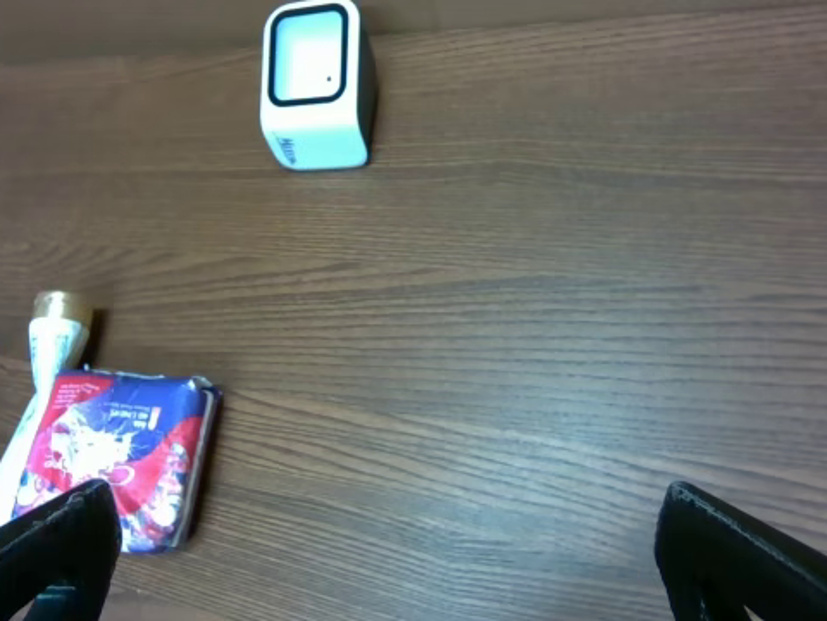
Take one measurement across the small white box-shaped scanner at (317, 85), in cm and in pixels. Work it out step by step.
Real size ≈ 10.1 cm
Edges: (262, 85), (376, 85)
Size in pixels = 376 - 262 = 114 px
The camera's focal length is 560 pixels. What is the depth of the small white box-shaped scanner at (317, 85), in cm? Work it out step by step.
Depth = focal length × real size / size in pixels = 560 × 10.1 / 114 = 49.6 cm
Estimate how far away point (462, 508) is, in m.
0.380
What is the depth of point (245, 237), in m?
0.516
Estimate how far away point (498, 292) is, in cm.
42.9
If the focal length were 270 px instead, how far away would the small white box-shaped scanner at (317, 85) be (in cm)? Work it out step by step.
Depth = focal length × real size / size in pixels = 270 × 10.1 / 114 = 23.9 cm
